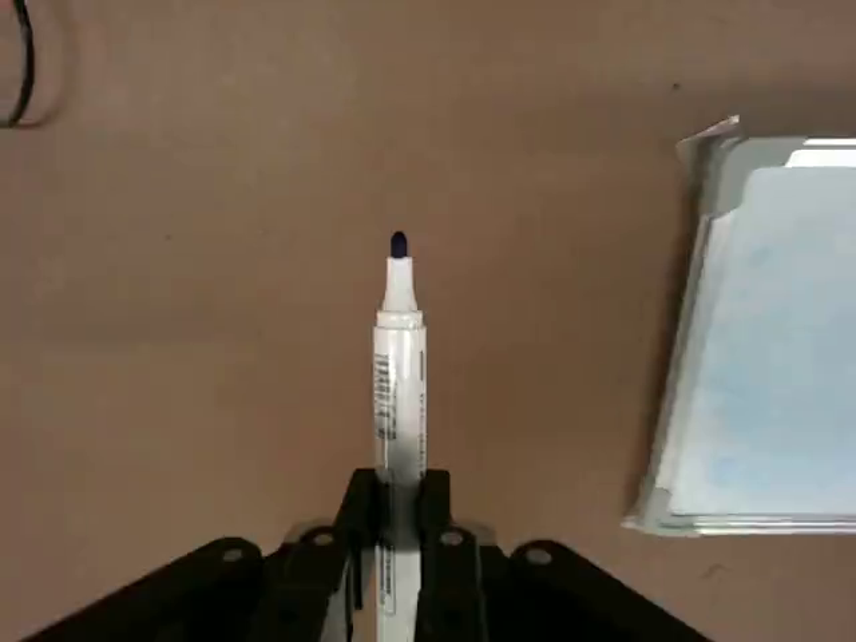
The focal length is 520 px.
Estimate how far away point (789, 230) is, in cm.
31.4
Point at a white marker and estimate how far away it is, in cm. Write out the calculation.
Location: (399, 328)
Edges: (376, 436), (425, 436)
Size in pixels = 425 - 376 = 49 px
Actual size ≈ 1.3 cm
Distance = focal length · actual size / size in pixels = 520 · 1.3 / 49 = 13.8 cm
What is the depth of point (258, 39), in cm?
28.6
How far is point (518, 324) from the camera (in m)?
0.35
